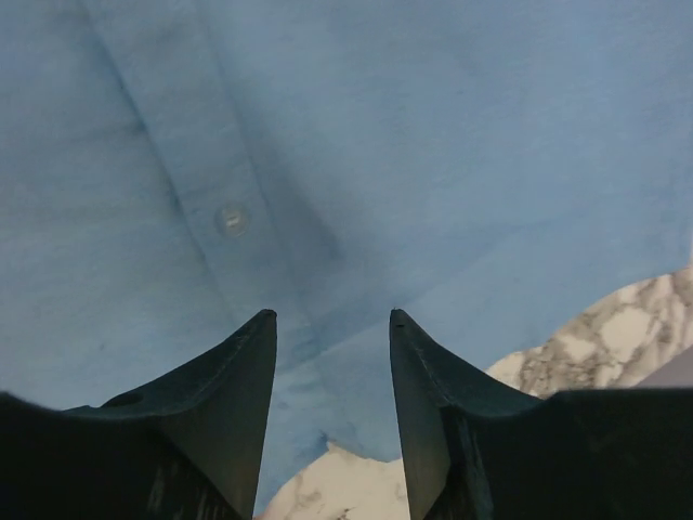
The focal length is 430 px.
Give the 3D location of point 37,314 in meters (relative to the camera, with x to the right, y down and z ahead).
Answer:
(-0.122, 0.020, 0.164)

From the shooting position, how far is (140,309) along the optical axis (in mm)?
178

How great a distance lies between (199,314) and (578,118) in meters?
0.205

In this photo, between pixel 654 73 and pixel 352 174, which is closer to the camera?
pixel 352 174

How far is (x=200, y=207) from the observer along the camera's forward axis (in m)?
0.170

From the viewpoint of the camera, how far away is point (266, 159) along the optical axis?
16.9 cm

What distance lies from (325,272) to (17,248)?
0.395ft

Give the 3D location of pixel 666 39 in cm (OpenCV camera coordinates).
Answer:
(15.1, -10.6, 20.0)

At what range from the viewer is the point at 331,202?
0.613ft

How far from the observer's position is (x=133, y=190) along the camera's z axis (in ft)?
0.518

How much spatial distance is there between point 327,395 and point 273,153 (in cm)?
14.1

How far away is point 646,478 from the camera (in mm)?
30

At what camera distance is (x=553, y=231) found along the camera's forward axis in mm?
235

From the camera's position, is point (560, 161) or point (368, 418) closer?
point (560, 161)

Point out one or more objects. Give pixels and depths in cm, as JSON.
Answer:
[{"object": "button", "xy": [230, 220], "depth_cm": 17.6}]

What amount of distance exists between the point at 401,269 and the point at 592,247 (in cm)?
12.2

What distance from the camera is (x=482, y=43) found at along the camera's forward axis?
176mm

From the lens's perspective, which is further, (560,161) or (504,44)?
(560,161)
